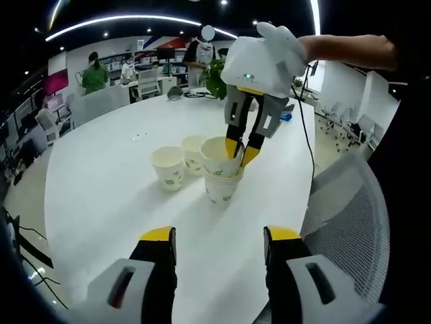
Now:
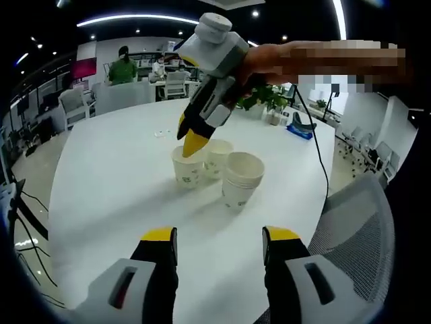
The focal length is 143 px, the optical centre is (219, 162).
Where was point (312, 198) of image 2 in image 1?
[298, 181]
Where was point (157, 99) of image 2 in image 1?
[131, 101]
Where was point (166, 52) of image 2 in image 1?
[136, 51]
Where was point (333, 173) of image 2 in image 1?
[316, 150]
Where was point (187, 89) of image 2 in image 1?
[161, 85]
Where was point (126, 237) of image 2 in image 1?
[122, 250]
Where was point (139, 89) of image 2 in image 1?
[113, 93]
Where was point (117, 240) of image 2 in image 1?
[115, 255]
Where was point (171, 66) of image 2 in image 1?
[142, 65]
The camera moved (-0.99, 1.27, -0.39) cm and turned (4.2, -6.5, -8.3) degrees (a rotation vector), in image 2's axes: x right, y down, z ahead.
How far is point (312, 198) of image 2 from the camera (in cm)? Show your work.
In image 1: (298, 181)
Lens distortion: too large to triangulate
Depth: about 34.2 cm
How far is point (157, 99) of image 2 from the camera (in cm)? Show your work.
In image 1: (131, 101)
Lens distortion: too large to triangulate
Depth: about 273.1 cm
